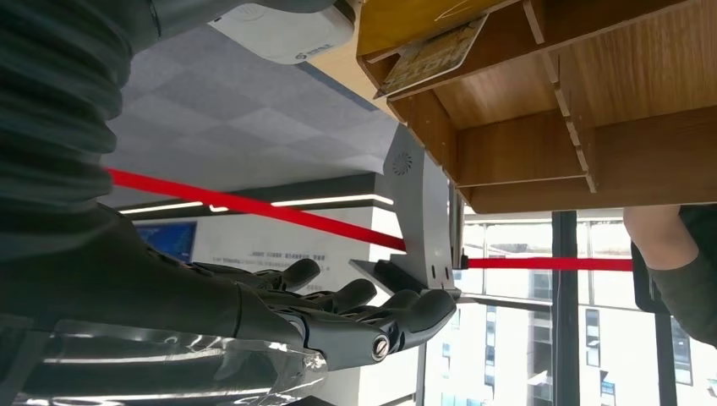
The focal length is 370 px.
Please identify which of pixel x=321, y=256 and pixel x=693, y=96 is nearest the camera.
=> pixel x=693, y=96
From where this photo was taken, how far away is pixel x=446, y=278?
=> 1.39 metres
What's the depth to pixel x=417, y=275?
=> 1.31 metres
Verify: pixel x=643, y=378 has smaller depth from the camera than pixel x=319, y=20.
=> no
